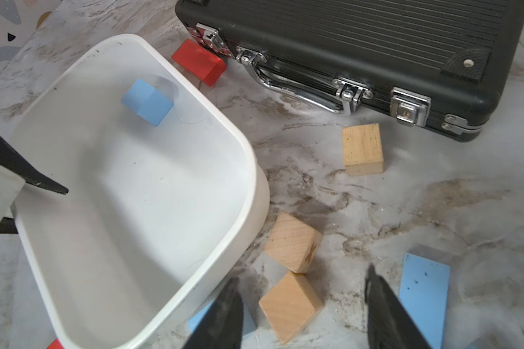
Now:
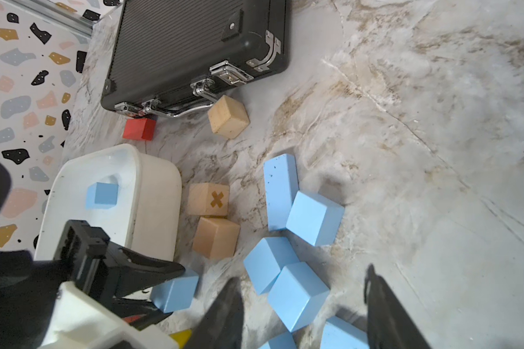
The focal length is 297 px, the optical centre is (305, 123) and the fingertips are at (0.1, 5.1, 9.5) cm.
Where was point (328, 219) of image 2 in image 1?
out of view
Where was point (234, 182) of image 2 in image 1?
[333, 235]
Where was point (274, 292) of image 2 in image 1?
out of view
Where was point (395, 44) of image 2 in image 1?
out of view
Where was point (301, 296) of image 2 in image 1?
out of view
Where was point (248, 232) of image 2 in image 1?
[335, 320]
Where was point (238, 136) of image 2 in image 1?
[358, 176]
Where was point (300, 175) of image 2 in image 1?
[449, 301]
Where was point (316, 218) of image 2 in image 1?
out of view
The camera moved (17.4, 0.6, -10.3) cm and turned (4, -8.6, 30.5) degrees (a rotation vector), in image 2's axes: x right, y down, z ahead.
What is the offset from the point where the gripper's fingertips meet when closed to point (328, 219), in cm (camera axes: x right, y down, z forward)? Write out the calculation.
Same point in image 1: out of view, so can't triangulate
Depth by eye ≈ 22.7 cm
Right of the camera ≈ 1.8 cm
Down from the camera ≈ 6.9 cm
Offset = (right, down, depth) - fingertips = (1.8, 6.9, 22.7) - (0.1, 5.1, 9.5) = (1.7, 1.8, 13.2) cm
Is that point where the fingertips would close? no
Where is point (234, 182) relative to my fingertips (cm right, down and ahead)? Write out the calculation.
Same point in image 1: (333, 235)
Lens distortion: small
Without the rotation = (333, 235) rotated by (-4, 8.6, -30.5) degrees = (441, 219)
Parallax in x = 441 - 234 = 207 px
Pixels from centre = 441 - 305 = 136 px
Depth = (focal length * move right - pixels from centre * move ahead) / parallax = (297 * 17.4 - 136 * (-10.3)) / 207 = (5167.8 - (-1400.8)) / 207 = 6568.6 / 207 = 31.7 cm
Right of the camera ≈ -7.5 cm
Down from the camera ≈ 5.9 cm
Offset = (right, down, depth) - fingertips = (-7.5, 5.9, 31.7) - (0.1, 5.1, 9.5) = (-7.6, 0.8, 22.2) cm
Is that point where the fingertips would close? no
